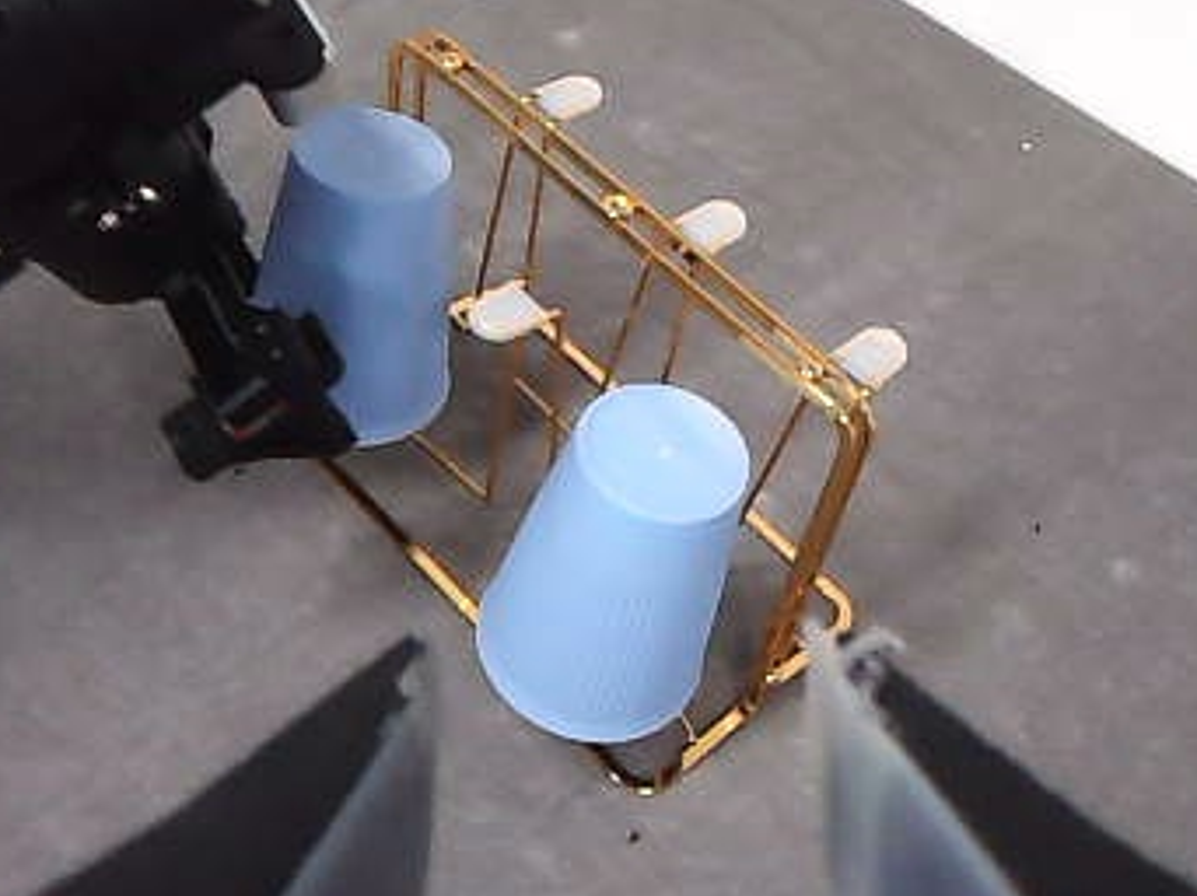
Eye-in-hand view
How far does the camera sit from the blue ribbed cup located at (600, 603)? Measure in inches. 19.2 inches
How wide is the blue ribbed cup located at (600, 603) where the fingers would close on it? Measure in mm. 68 millimetres
